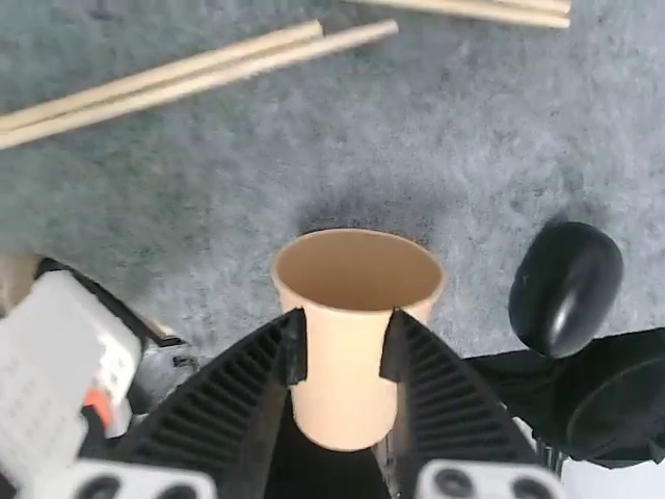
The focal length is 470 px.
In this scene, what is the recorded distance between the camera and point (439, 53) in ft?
0.71

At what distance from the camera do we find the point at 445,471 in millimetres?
75

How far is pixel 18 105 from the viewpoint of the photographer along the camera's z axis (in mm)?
190

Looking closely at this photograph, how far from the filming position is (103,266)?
221mm

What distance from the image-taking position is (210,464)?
81mm

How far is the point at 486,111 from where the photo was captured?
23.0 cm

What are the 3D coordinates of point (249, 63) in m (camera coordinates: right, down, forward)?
(-0.033, -0.076, 0.199)

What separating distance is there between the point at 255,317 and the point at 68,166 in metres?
0.11

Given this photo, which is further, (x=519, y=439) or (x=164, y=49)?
(x=164, y=49)

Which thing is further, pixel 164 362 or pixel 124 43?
pixel 164 362

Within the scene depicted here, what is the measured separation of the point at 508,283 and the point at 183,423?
22.3 centimetres

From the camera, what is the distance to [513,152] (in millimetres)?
241

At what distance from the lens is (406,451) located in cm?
8.3

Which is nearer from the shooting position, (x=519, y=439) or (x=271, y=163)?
(x=519, y=439)

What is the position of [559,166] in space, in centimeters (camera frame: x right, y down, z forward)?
(12.1, -4.1, 24.8)

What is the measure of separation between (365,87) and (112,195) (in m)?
0.12

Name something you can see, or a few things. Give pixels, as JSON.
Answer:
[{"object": "paper cup", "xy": [347, 389]}]

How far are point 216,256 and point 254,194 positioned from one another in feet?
0.12
